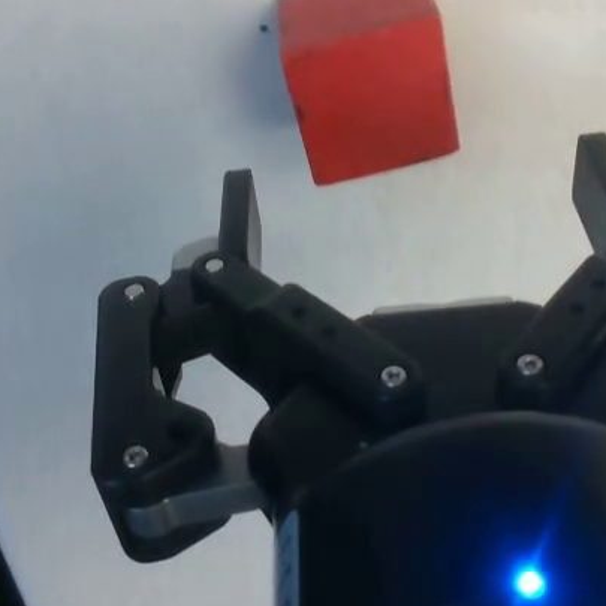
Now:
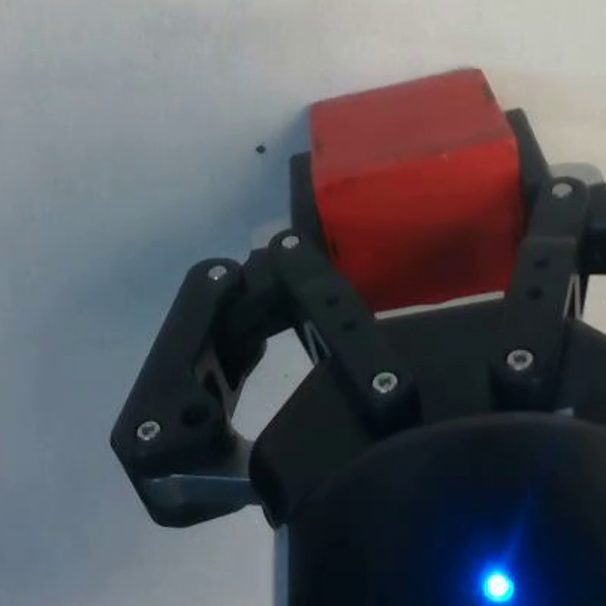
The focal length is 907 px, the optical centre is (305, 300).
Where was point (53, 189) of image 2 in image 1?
[92, 63]
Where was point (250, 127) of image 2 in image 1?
[248, 10]
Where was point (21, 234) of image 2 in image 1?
[65, 102]
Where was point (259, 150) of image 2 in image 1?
[263, 29]
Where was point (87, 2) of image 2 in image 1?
out of view
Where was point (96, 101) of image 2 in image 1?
out of view
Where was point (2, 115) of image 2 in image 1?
out of view
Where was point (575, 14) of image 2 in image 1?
out of view
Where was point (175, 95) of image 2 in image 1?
out of view
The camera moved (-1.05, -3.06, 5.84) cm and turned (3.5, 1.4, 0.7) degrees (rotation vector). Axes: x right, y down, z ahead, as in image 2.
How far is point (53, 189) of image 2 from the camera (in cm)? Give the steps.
Match in image 1: (92, 63)
Lens distortion: small
Without the rotation = (92, 63) rotated by (-3.5, -1.4, -0.7) degrees = (69, 123)
Parallax in y = 123 − 189 = -66 px
Pixels from centre = 123 − 300 = -177 px
Depth = (focal length × move down − pixels from centre × move ahead) / parallax = (907 × (-3.06) − (-177) × 5.84) / (-66) = (-2775.42 − (-1033.68)) / (-66) = -1741.74 / (-66) = 26.4 cm
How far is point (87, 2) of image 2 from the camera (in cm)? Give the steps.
Match in image 1: out of view, so can't triangulate
Estimated depth ≈ 24.3 cm
